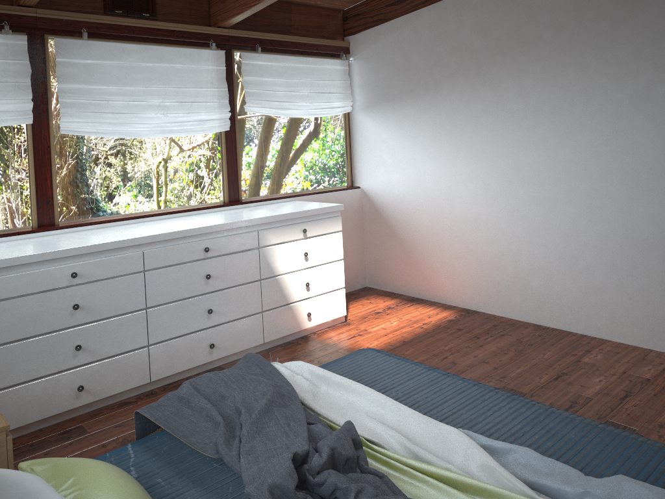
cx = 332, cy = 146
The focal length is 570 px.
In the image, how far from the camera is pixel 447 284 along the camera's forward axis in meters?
4.53

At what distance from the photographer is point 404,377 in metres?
2.51

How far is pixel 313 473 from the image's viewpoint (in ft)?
5.05

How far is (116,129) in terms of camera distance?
372 cm

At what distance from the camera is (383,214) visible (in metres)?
5.01

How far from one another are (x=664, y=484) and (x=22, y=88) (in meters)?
3.53

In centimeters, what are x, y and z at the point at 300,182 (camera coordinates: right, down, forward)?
(-28, 31, 487)

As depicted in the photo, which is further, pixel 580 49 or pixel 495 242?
pixel 495 242

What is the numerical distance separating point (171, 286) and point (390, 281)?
2.26m

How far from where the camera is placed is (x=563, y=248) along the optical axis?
12.5 ft

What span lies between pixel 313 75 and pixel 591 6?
7.35 ft

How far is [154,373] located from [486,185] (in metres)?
2.58

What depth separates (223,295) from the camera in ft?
11.5

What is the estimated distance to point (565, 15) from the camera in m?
3.72

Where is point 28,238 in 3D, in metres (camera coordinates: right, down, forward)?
(-1.78, 0.54, 3.32)

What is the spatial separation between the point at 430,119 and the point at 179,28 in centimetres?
206

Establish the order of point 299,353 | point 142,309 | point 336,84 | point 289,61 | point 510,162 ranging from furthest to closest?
point 336,84 > point 289,61 > point 510,162 > point 299,353 > point 142,309

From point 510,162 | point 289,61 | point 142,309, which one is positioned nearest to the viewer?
point 142,309

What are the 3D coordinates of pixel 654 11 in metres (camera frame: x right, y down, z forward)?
(1.89, -0.79, 3.33)

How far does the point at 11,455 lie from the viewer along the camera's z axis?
181 cm

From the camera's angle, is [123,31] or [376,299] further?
[376,299]

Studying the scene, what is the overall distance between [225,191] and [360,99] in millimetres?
1551
